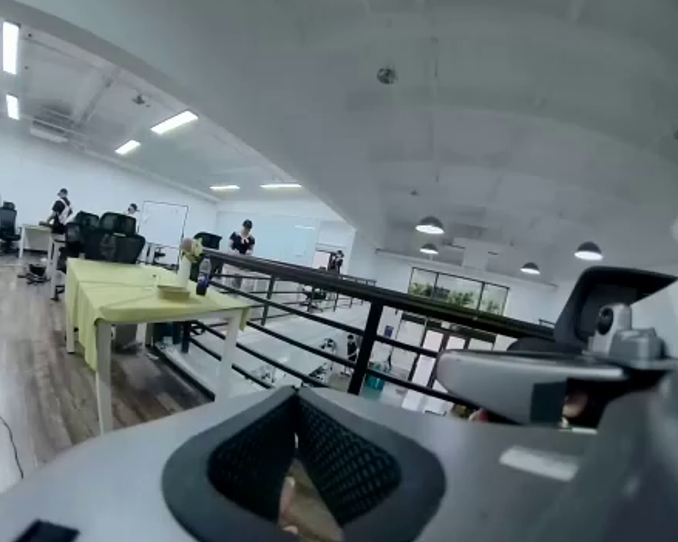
7 m: is the spot at pixel x=417, y=141 farther than that from the camera?
a. Yes
b. No
b. No
What's the camera's distance to the spot at pixel x=388, y=116?
a. 5.12 m
b. 2.84 m
c. 9.24 m
b. 2.84 m
Find which of the spot at pixel x=81, y=161 and the spot at pixel x=186, y=294 lies farther from the camera.
a. the spot at pixel x=186, y=294
b. the spot at pixel x=81, y=161
b. the spot at pixel x=81, y=161
What's the depth of the spot at pixel x=366, y=68 in this frame?
a. 2.00 m
b. 0.96 m
a. 2.00 m
